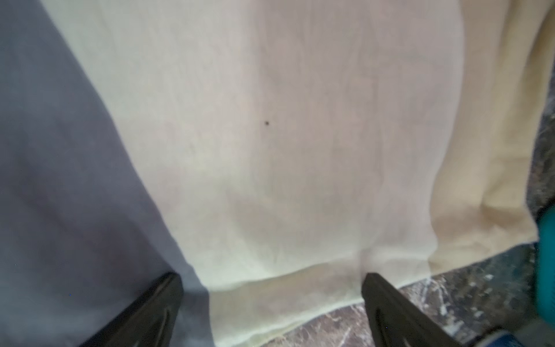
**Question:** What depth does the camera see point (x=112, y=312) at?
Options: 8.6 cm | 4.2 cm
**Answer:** 8.6 cm

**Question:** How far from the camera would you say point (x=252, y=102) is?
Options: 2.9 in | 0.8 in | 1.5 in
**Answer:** 2.9 in

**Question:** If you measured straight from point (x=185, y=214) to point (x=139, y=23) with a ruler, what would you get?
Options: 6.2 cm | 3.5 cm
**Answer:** 6.2 cm

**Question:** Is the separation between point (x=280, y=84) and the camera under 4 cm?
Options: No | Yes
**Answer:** No

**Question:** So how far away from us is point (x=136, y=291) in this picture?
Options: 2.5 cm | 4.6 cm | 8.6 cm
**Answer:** 8.6 cm

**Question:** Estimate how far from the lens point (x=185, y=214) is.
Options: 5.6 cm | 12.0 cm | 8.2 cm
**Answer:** 8.2 cm

